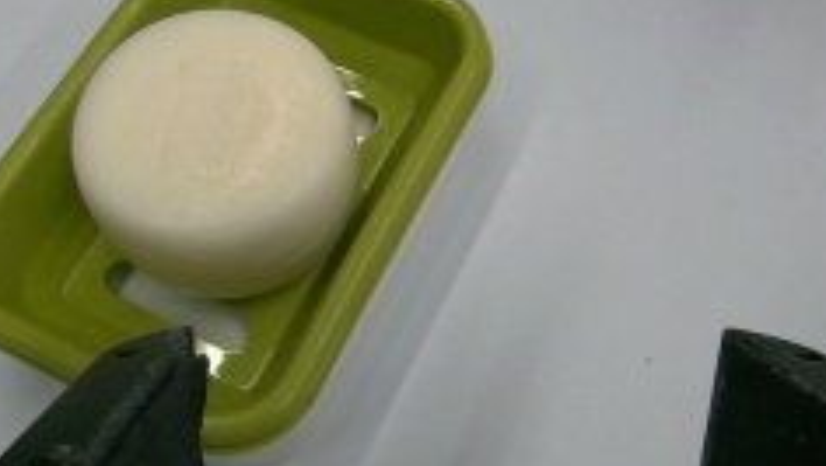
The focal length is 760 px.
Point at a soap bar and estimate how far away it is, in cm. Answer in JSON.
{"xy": [215, 145], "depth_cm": 16.4}
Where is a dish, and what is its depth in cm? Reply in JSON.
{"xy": [5, 250], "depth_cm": 17.8}
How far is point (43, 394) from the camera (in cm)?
19.5
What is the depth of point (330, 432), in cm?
19.2
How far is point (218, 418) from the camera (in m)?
0.159
